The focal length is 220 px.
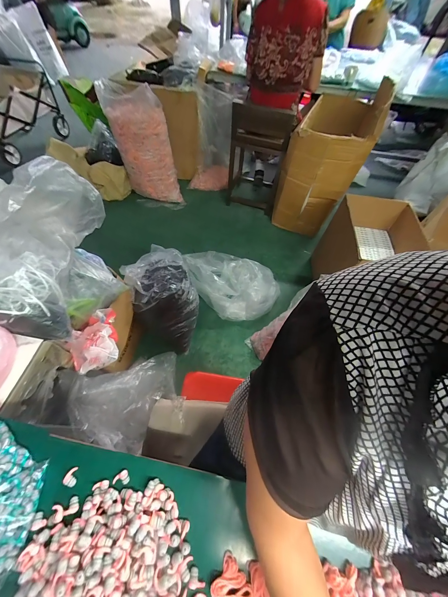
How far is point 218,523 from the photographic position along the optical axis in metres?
0.361

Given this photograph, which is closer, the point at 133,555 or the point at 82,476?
the point at 133,555

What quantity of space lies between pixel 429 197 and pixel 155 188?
89.34 inches

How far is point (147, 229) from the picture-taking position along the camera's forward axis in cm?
180.6

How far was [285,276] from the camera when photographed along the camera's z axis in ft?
5.345

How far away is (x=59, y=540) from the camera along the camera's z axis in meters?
0.322

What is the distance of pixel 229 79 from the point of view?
5.836ft

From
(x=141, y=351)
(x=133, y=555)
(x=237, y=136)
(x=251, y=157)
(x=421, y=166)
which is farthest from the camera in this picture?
(x=251, y=157)

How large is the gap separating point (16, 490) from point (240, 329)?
109.6 centimetres

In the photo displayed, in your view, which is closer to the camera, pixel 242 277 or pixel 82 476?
pixel 82 476

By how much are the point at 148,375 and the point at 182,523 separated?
0.714 meters

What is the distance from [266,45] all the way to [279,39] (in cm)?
7.8

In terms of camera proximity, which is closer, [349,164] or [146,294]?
[146,294]

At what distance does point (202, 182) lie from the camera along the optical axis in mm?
2119

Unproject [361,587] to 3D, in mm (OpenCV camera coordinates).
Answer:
(200, 420, 322)

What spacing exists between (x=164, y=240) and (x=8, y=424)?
159.3cm

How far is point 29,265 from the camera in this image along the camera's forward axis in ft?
2.045

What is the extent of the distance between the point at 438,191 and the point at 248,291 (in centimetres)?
176.9

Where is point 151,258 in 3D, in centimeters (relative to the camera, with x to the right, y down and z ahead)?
(-40.0, -22.2, 121.6)

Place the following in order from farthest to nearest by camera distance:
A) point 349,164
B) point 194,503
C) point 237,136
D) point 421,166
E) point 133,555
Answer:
1. point 421,166
2. point 237,136
3. point 349,164
4. point 194,503
5. point 133,555

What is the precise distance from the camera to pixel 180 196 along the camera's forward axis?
205.4 cm

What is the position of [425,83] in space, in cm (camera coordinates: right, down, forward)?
(156.4, -166.6, 171.8)

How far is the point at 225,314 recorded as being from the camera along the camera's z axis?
1338 mm
